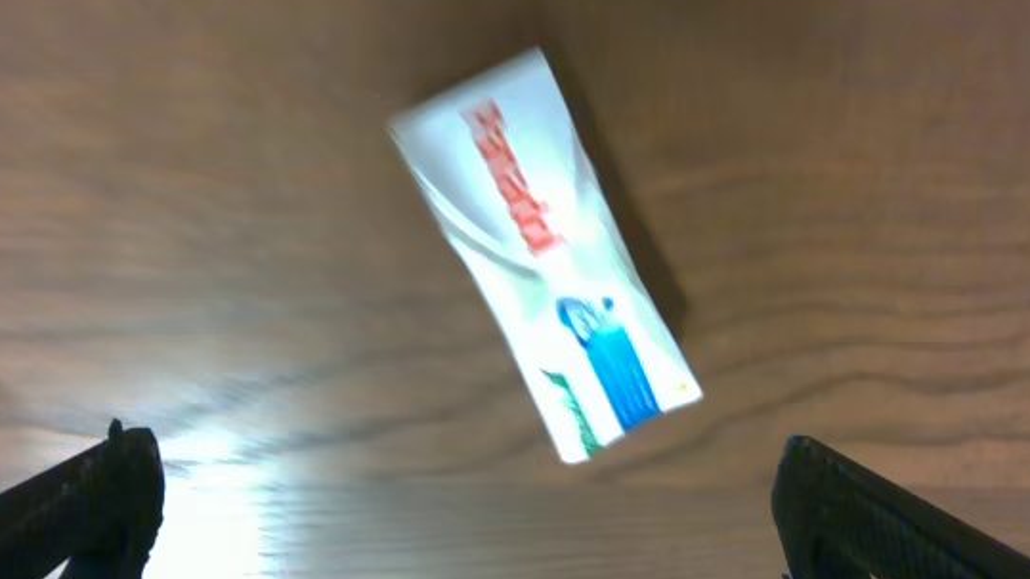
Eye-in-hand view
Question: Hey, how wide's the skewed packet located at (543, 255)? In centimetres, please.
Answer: roughly 4.6 cm

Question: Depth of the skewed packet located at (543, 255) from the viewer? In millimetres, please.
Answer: roughly 187 mm

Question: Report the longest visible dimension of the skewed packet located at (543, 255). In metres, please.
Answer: roughly 0.119 m

